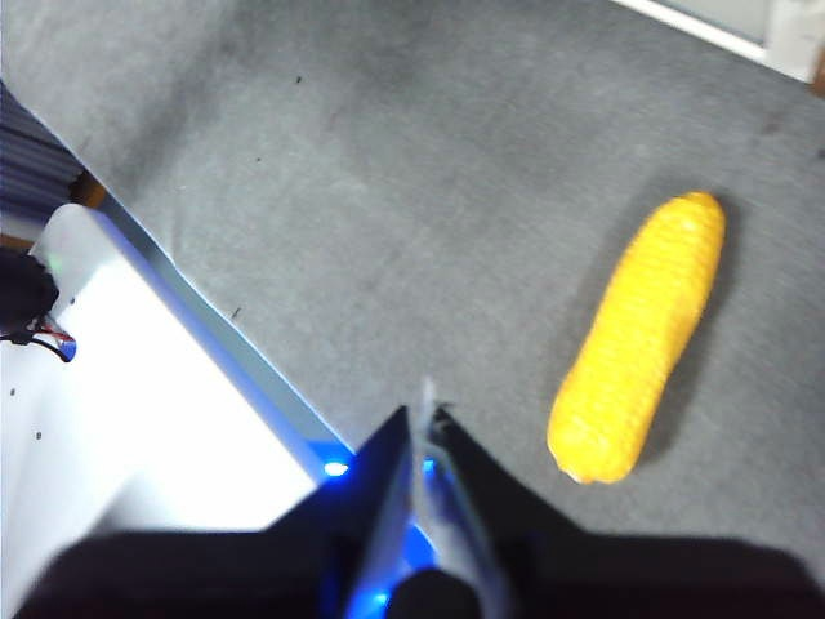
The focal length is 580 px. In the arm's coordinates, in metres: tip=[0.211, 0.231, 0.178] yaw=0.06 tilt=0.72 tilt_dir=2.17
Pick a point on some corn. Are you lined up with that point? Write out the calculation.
Corn: at (658, 290)
Spot straight below the gripper: (545, 432)
Offset right in the picture ~ 0.051 m
Offset up in the picture ~ 0.059 m
Picture right, in the arm's axes = (cos(yaw), sin(yaw)) = (cos(0.06), sin(0.06)) = (0.998, 0.060)
Picture up, in the arm's axes = (-sin(yaw), cos(yaw)) = (-0.060, 0.998)
Move = offset right * picture right + offset up * picture up = 0.051 * (0.998, 0.060) + 0.059 * (-0.060, 0.998) = (0.047, 0.062) m
Goal = tip + move = (0.211, 0.231) + (0.047, 0.062) = (0.258, 0.293) m
Distance to move = sqrt(0.047**2 + 0.062**2) = 0.078 m
Lined up (within 0.02 m)? 0.078 >= 0.02, so no
